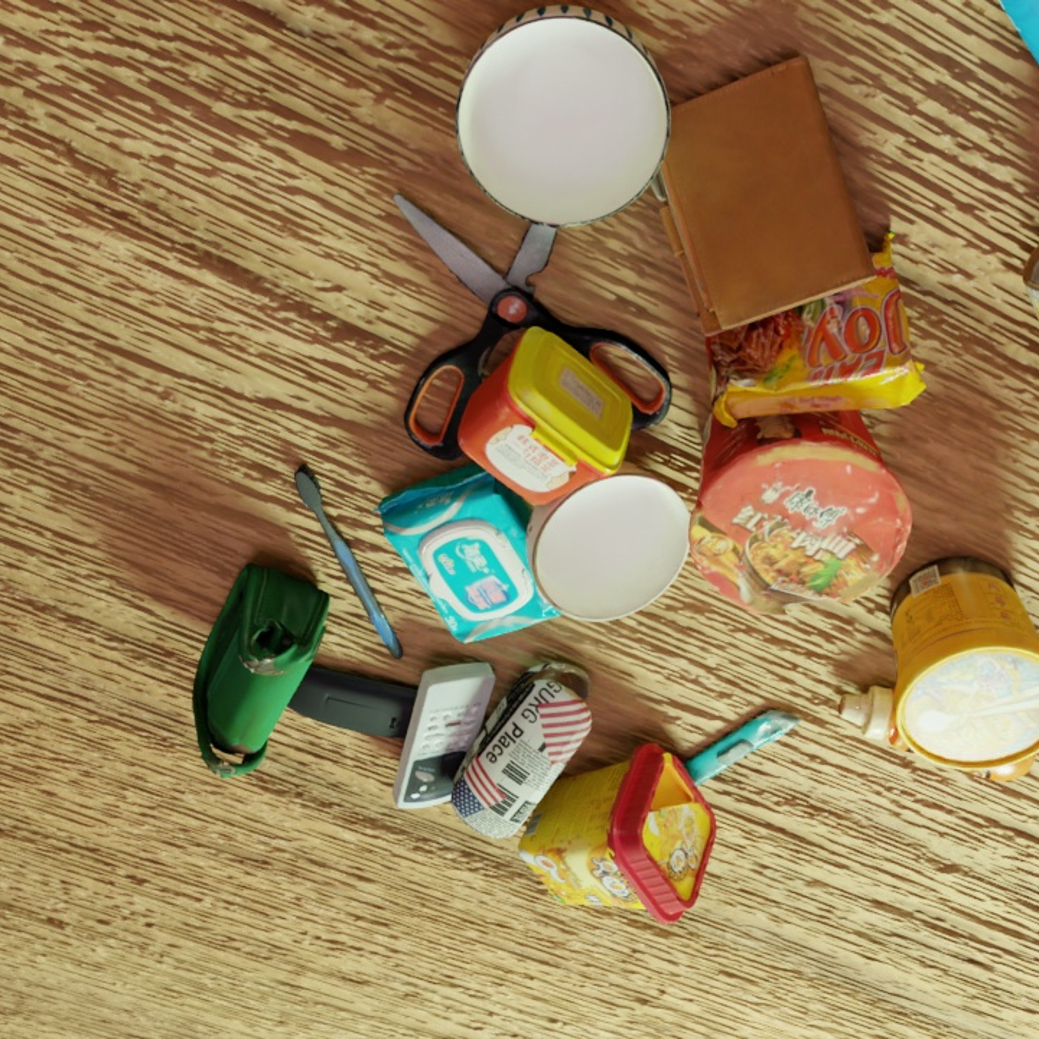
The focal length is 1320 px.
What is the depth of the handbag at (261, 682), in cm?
95.5
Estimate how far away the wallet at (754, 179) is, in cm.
75.8
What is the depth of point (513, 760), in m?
0.991
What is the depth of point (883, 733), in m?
0.990
